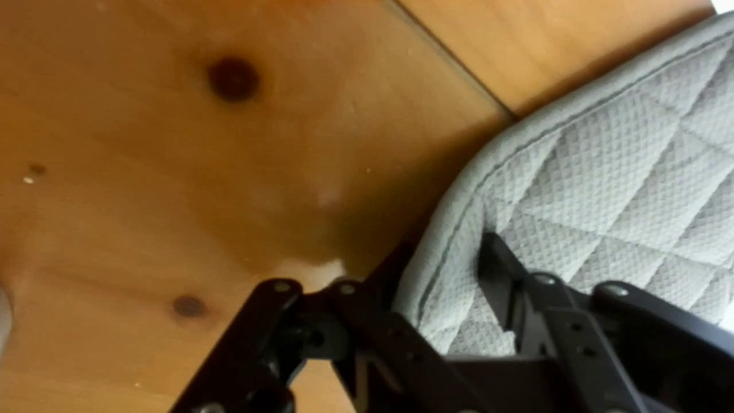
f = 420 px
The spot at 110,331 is 0 mm above the table.
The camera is 122 mm above the table.
